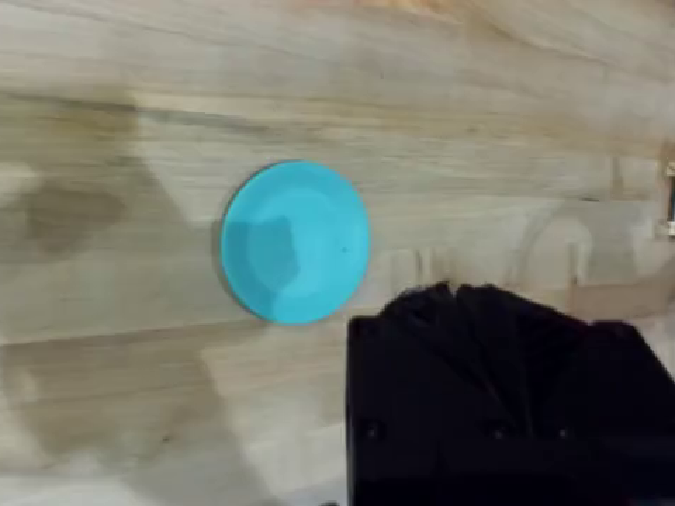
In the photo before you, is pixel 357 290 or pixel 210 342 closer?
pixel 210 342

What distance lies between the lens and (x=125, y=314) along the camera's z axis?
1.029 feet

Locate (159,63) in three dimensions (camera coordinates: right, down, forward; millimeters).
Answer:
(-107, -114, 309)

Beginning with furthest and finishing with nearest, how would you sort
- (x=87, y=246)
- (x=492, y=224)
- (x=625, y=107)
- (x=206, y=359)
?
(x=625, y=107) → (x=492, y=224) → (x=206, y=359) → (x=87, y=246)

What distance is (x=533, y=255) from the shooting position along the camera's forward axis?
0.49 m

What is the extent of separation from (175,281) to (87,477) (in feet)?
0.43

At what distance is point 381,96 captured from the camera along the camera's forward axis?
0.39m

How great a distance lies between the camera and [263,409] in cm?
36.8

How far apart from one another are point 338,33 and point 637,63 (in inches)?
14.42

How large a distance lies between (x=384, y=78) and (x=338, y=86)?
0.136 feet

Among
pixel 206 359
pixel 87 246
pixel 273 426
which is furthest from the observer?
pixel 273 426

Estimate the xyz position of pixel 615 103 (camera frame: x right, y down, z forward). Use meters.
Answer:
(0.288, -0.155, 0.532)

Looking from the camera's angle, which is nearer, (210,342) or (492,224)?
(210,342)

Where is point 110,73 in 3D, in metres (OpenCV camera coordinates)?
(-0.131, -0.103, 0.296)

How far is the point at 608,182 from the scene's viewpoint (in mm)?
539

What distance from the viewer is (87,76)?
29.0 centimetres

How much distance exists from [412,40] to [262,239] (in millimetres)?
197

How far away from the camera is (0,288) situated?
0.917 ft

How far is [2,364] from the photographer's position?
284mm

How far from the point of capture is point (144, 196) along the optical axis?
1.023 ft

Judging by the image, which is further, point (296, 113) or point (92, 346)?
point (296, 113)

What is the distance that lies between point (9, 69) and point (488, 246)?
0.38 m

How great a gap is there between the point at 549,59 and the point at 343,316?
1.014 ft
